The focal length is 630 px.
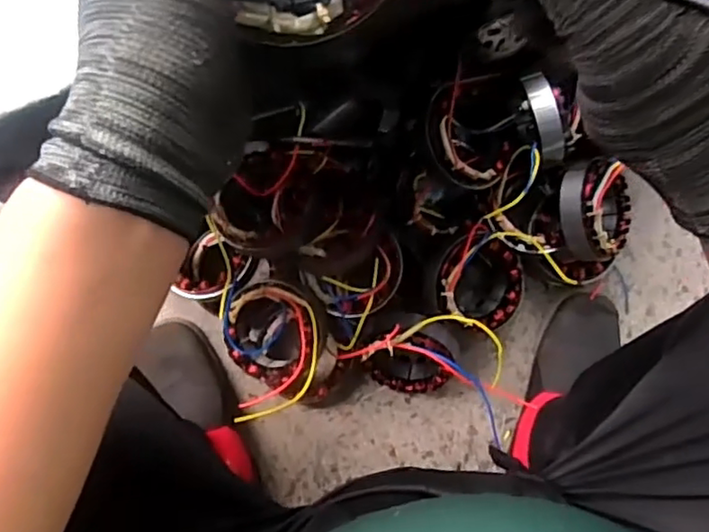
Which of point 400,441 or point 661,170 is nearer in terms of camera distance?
point 661,170

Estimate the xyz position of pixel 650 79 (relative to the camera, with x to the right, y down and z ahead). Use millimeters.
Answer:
(93, -58, 196)

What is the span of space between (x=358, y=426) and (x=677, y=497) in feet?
1.463

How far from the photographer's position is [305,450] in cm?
78.1

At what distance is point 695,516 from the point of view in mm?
382

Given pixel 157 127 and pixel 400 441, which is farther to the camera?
pixel 400 441

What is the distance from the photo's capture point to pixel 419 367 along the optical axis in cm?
75.6

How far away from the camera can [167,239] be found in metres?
0.255

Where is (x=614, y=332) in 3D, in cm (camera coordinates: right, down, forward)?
(32.6, 8.4, 78.7)

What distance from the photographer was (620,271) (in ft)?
2.667

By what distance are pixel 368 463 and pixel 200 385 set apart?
0.233 m

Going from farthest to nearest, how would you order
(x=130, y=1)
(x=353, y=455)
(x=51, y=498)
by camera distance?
(x=353, y=455) → (x=51, y=498) → (x=130, y=1)

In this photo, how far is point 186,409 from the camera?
0.710 meters

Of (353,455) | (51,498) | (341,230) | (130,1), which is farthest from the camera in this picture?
(353,455)

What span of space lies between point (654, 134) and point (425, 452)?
2.127 ft

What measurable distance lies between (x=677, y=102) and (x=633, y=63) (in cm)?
2.0

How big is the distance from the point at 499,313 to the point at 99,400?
1.782 ft

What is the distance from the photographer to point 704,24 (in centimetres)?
19.0

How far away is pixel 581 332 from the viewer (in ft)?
2.557

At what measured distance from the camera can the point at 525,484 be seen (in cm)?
43.7

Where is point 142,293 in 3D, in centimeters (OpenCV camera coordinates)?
(-8.8, 1.1, 25.9)

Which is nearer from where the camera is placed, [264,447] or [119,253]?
[119,253]

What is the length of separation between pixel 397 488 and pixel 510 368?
0.443m
